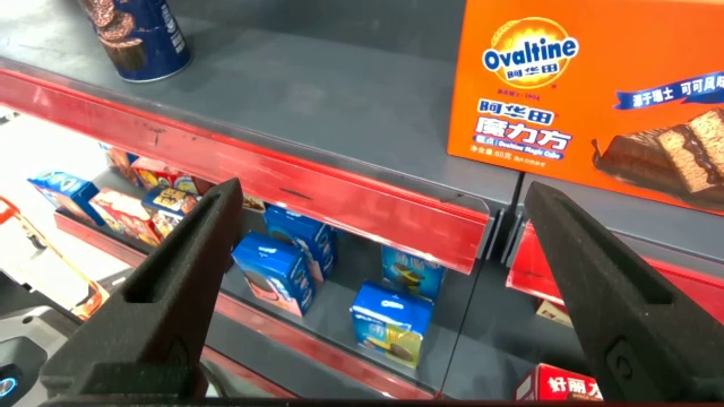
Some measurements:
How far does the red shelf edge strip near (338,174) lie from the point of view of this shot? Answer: ~24.3 centimetres
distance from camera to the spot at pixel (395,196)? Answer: ~23.2 centimetres
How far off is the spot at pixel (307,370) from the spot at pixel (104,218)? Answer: ~49.8 centimetres
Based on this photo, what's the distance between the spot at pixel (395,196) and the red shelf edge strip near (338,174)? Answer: ~4.0 centimetres
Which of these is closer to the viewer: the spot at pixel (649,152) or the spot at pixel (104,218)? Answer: the spot at pixel (649,152)
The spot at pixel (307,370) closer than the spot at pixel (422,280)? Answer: no
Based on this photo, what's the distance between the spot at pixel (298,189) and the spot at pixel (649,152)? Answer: ~20.5 centimetres
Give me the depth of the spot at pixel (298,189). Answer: ~26.3 centimetres
